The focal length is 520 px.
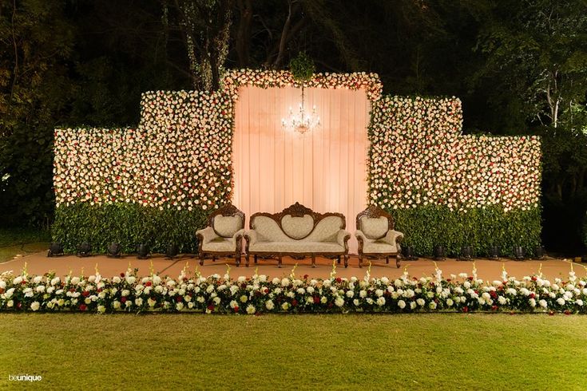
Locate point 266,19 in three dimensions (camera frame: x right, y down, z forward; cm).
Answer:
(-85, -549, 1609)

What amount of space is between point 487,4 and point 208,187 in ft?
27.8

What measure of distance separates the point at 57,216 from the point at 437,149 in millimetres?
7126

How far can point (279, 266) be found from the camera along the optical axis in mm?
8492

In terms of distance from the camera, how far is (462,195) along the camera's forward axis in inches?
375

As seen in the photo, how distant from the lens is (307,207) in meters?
9.66

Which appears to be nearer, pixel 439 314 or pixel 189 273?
pixel 439 314

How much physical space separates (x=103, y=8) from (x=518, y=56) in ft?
38.1

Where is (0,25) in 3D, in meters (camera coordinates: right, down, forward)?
(-7.48, -4.33, 13.16)

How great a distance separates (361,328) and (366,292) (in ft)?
2.32

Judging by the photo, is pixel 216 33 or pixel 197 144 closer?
pixel 197 144

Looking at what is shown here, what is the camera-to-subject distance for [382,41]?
1545cm

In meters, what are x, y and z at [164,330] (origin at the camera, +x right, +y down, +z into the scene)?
(-1.18, 1.24, 4.72)

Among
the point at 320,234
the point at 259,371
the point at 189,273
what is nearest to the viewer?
the point at 259,371

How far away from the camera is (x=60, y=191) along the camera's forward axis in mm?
9492

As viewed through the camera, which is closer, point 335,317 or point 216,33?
point 335,317

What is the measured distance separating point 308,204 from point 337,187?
0.63 m

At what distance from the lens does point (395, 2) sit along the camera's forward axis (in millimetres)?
13578

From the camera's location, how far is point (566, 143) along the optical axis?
1227cm

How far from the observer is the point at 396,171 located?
31.2 feet

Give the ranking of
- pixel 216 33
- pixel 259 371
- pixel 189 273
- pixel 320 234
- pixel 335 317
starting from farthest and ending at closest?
pixel 216 33, pixel 320 234, pixel 189 273, pixel 335 317, pixel 259 371

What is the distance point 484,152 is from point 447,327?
5.51 meters

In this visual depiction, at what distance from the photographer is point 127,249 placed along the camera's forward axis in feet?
31.0
